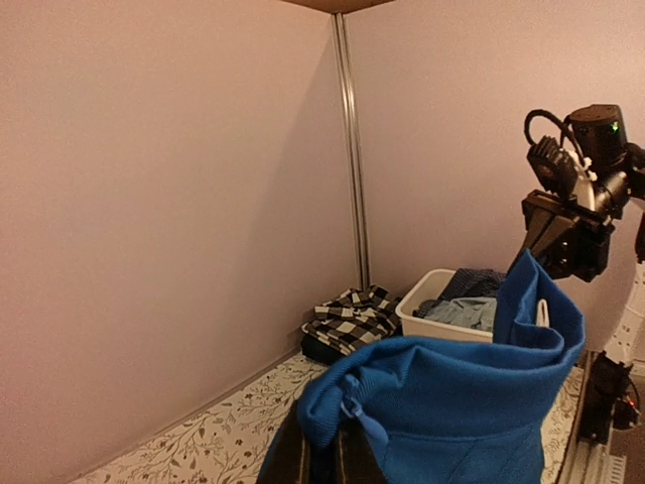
Quick one: depth of the black-and-white plaid garment at pixel (353, 316)?
A. 182.8 centimetres
B. 372.6 centimetres
C. 89.7 centimetres
D. 759.5 centimetres
-> C
Give me the depth of pixel (338, 165).
A. 22.7 centimetres
B. 47.4 centimetres
C. 99.0 centimetres
-> C
Please tell me whether pixel (92, 325) or pixel (502, 352) is farther from the camera.
A. pixel (502, 352)
B. pixel (92, 325)
-> B
quick q: pixel (519, 154) farther from cam than pixel (491, 407)?
A. No
B. Yes
-> B
